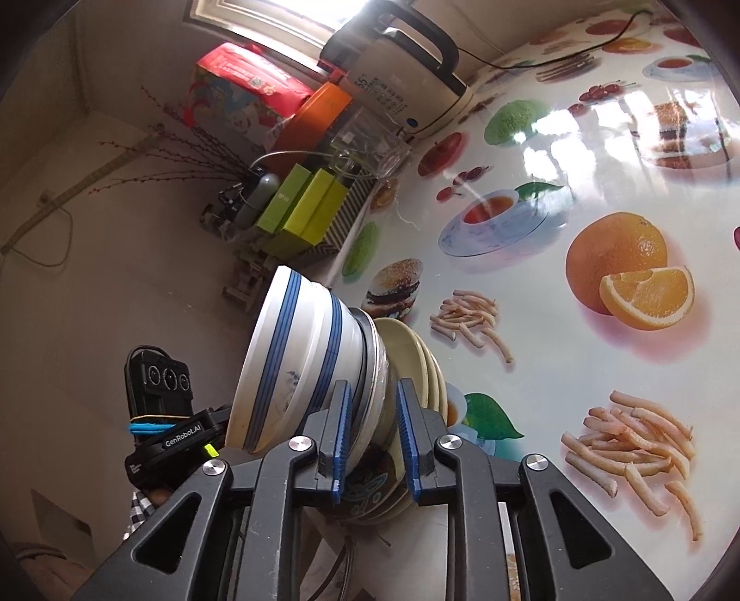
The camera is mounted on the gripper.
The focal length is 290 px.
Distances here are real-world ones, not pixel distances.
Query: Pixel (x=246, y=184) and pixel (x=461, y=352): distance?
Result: 55.8 centimetres
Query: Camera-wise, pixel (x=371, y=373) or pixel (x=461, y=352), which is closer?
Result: pixel (x=371, y=373)
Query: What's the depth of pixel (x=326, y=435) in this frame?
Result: 8.4 centimetres
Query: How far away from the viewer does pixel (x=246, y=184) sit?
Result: 51.9 centimetres
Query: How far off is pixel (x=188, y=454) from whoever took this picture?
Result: 16.9 centimetres
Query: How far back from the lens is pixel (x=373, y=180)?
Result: 52.3 centimetres
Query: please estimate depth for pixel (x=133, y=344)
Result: 78.8 centimetres
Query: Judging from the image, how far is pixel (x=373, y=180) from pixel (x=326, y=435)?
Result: 53.5 centimetres
